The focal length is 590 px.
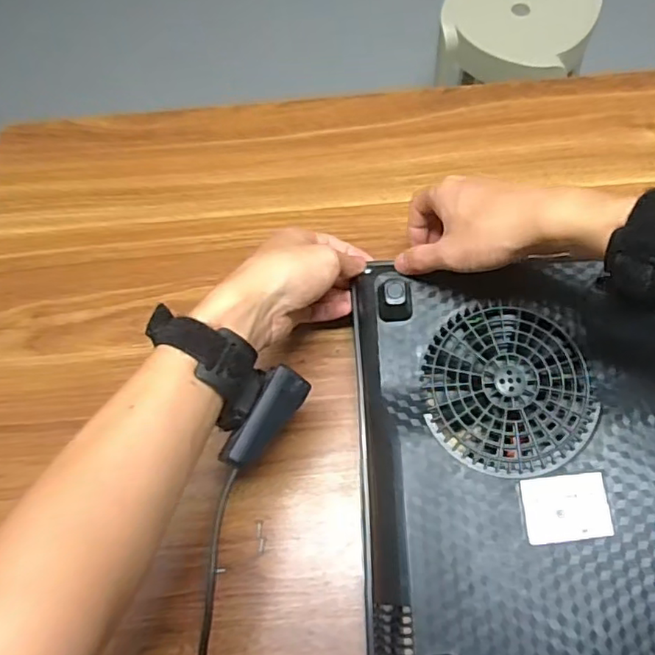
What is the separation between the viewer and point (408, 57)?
2188mm

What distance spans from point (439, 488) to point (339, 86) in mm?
2154

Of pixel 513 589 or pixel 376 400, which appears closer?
pixel 513 589

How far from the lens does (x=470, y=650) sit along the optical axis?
354mm

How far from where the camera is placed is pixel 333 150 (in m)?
0.580

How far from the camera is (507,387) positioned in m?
0.401

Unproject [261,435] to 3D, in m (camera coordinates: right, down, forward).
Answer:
(-0.039, 0.068, 0.383)

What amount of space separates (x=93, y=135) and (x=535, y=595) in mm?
563

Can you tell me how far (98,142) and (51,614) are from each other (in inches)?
18.47

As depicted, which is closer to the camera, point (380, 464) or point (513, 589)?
point (513, 589)

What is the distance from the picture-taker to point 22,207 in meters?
0.587

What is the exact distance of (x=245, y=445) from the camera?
1.236 ft

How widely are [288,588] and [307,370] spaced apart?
16.5 cm

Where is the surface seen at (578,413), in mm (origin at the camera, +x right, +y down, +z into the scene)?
(176, 61, 393)

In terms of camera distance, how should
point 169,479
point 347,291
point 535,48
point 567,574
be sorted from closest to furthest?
1. point 169,479
2. point 567,574
3. point 347,291
4. point 535,48

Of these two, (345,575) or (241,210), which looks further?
(241,210)

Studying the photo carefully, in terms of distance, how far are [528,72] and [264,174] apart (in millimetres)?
619

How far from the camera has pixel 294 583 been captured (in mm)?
441

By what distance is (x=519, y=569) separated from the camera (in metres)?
0.364

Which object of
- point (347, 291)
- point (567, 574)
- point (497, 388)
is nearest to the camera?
point (567, 574)

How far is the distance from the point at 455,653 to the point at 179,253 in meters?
0.398

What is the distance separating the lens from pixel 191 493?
46.7 cm

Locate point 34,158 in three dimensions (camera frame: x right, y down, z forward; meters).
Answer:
(-0.272, -0.160, 0.598)
